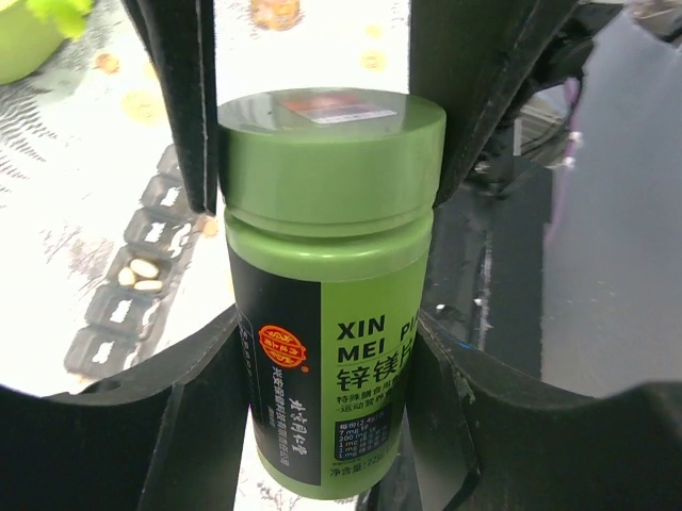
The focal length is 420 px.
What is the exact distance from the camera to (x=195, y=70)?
0.06 metres

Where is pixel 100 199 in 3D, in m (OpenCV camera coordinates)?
(-0.171, -0.044, 0.306)

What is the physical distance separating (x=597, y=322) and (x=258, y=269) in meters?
0.38

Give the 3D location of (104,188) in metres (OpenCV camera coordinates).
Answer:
(-0.170, -0.053, 0.310)

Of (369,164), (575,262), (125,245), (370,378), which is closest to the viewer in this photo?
(369,164)

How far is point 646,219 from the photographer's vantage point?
42.4cm

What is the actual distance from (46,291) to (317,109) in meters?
0.27

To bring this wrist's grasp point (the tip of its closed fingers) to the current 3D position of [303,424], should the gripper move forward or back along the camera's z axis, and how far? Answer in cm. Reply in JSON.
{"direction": "back", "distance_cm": 4.2}

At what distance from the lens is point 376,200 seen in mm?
76

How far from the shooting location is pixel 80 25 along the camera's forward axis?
287mm

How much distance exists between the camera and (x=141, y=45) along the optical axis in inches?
14.32

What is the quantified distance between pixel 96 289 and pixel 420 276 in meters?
0.26

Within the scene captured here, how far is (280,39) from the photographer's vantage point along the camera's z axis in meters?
0.40

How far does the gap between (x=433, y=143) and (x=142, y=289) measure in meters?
0.25

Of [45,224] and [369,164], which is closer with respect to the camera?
[369,164]

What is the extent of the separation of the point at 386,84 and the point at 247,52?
136mm

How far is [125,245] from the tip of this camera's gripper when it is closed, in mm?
194

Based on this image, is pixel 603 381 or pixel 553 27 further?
pixel 603 381

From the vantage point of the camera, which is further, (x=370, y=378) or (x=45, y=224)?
(x=45, y=224)

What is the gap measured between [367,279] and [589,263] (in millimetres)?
383

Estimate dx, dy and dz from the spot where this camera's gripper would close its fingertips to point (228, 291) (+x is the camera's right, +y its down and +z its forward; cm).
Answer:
(-7.4, 0.5, 15.3)

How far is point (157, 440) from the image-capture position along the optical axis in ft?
0.21

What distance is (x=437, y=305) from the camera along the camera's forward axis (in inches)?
13.34

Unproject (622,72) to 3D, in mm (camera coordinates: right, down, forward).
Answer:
(356, -229, 506)

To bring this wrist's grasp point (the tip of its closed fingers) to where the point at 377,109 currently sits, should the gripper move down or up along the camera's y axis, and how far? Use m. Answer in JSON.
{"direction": "up", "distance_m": 0.050}

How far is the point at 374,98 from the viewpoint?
9.8cm

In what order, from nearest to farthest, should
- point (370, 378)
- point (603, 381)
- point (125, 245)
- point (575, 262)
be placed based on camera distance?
point (370, 378), point (125, 245), point (603, 381), point (575, 262)
